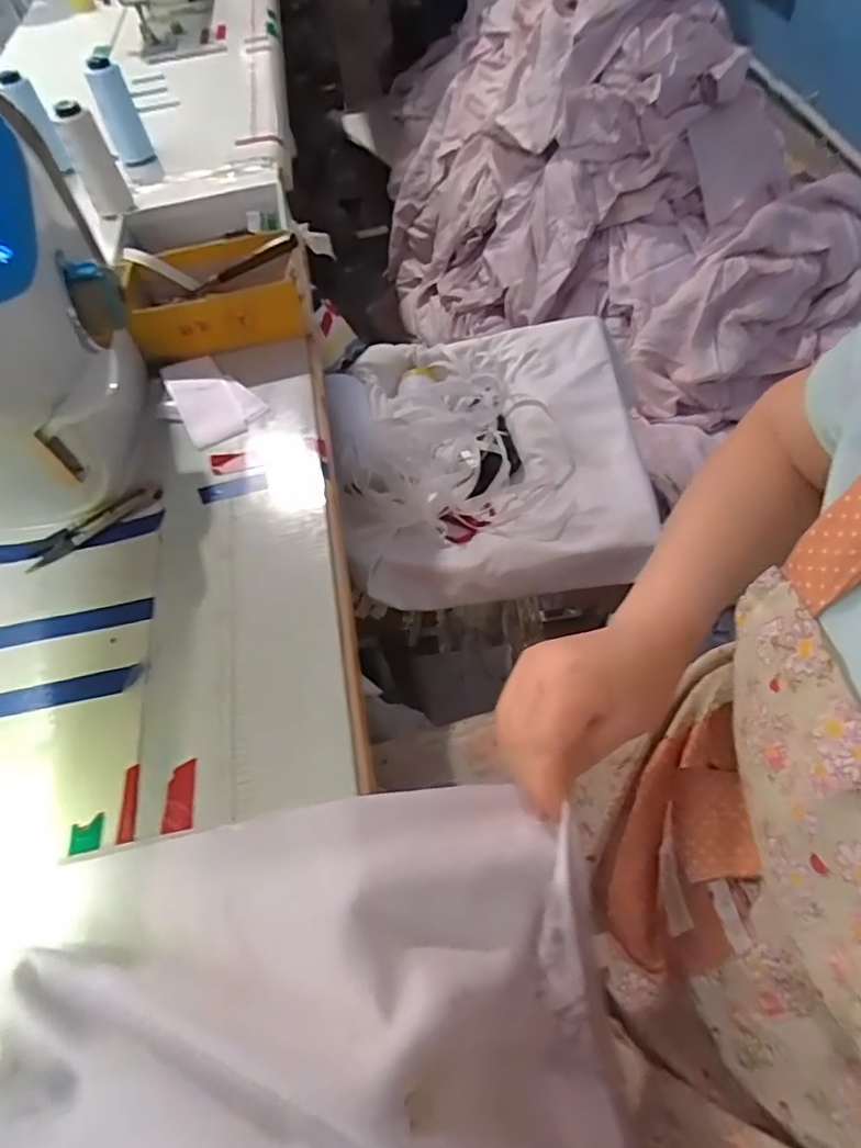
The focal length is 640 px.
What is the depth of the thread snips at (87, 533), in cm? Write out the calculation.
Edge pixels: (28, 567), (163, 490)
True span ≈ 11.2 cm
Apparent span = √((163 − 28)² + (567 − 490)²) = 155 px
Depth = focal length × true span / apparent span = 640 × 11.2 / 155 = 46.2 cm
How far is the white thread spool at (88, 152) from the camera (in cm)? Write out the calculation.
Edge pixels: (61, 100), (120, 216)
True span ≈ 14.9 cm
Apparent span = √((120 − 61)² + (216 − 100)²) = 130 px
Depth = focal length × true span / apparent span = 640 × 14.9 / 130 = 73.4 cm
